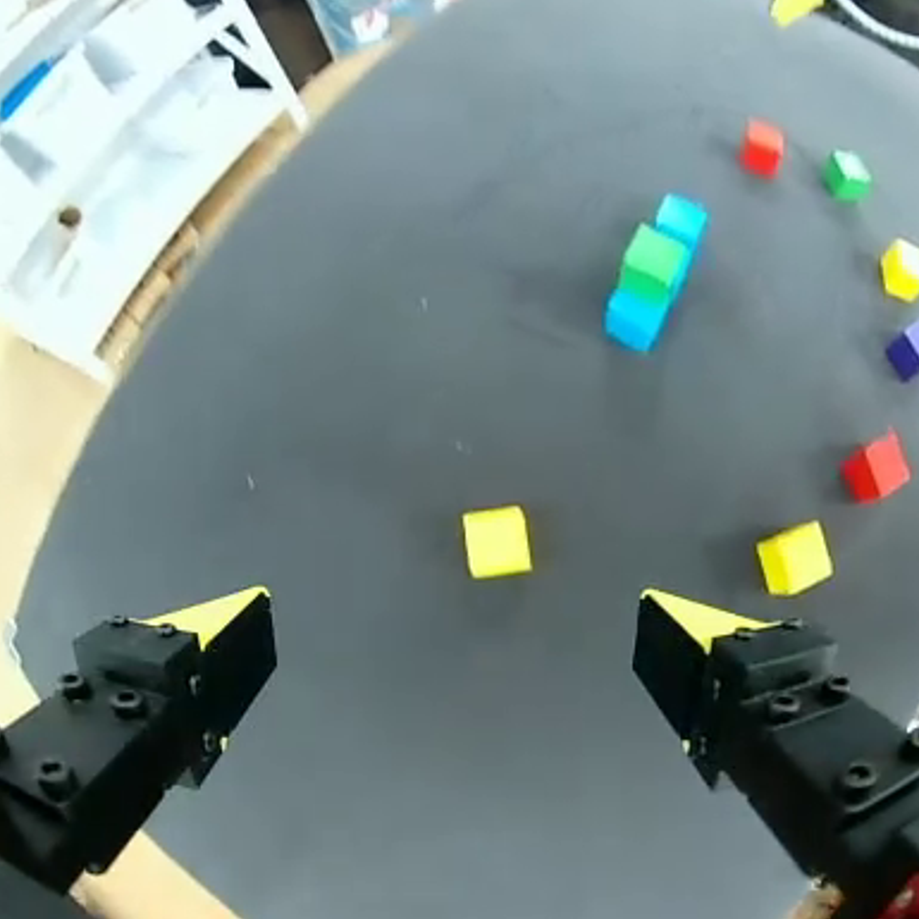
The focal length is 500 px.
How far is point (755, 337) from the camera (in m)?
0.29
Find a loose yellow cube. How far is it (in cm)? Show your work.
Position in the image: (500, 538)
Opposite edges: (492, 510), (502, 576)
Apparent span = √((502 - 492)² + (576 - 510)²) = 67 px
Real span ≈ 3.5 cm
Depth = focal length · real span / apparent span = 500 · 3.5 / 67 = 26.1 cm
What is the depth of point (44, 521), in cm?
126.3
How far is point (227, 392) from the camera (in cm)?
35.0
